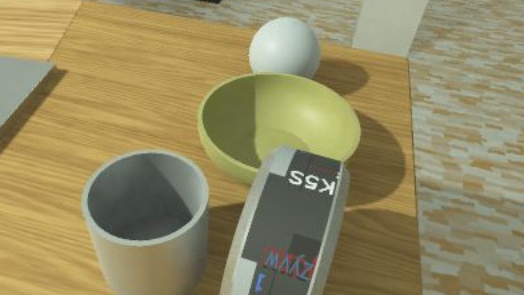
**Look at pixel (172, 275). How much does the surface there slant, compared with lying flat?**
90 degrees

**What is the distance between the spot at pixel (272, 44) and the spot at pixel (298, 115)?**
55 millimeters

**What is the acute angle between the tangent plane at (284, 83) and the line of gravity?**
7 degrees

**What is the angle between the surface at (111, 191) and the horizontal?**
90 degrees

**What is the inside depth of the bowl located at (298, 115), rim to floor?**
32 millimeters

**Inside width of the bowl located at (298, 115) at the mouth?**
97 millimeters

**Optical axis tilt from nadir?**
47 degrees

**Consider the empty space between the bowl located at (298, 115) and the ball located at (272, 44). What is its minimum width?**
9 millimeters

